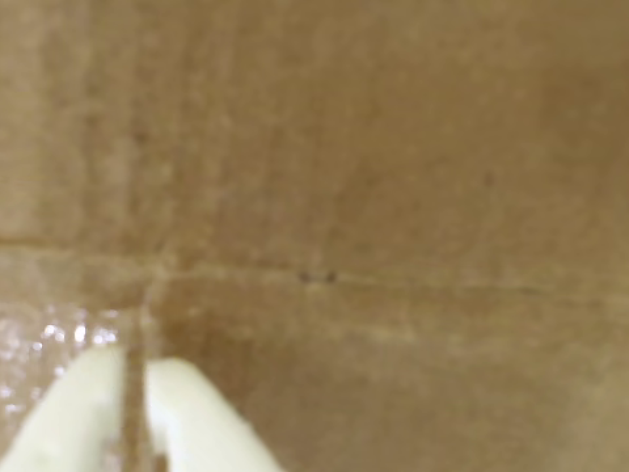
camera depth of point <451, 446>	11.1 cm.
camera depth of point <388, 401>	10.8 cm.
depth at point <47, 290>	9.8 cm.
distance point <451, 446> to point <286, 168>	3.4 cm.
